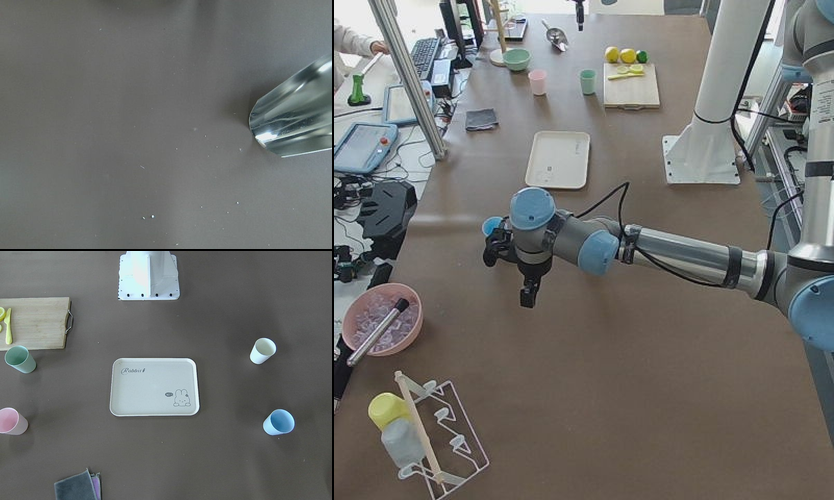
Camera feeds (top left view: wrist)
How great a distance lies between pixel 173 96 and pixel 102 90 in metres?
0.086

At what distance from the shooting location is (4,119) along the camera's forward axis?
0.981 feet

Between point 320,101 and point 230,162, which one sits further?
point 230,162

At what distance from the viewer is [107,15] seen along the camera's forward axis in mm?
292

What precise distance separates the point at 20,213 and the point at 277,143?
323 mm

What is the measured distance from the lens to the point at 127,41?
0.955ft

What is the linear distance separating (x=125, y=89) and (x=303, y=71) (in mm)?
205

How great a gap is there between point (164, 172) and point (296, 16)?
0.796 ft

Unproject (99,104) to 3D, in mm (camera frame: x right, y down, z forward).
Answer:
(-82, -23, 293)

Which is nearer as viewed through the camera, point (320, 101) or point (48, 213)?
point (320, 101)

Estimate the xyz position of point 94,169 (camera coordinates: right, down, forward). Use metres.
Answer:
(-0.089, 0.056, 0.293)

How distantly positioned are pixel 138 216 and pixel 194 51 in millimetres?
210

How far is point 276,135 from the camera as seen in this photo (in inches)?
10.66

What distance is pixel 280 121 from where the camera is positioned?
0.265 meters

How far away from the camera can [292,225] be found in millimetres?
281

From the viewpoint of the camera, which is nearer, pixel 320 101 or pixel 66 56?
pixel 320 101

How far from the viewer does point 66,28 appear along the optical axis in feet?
0.967

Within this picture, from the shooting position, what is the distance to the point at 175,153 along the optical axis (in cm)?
28.8

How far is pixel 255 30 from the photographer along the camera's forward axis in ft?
0.928

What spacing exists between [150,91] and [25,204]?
0.685 feet

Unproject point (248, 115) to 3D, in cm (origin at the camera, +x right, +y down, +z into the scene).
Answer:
(9.7, -1.0, 28.4)
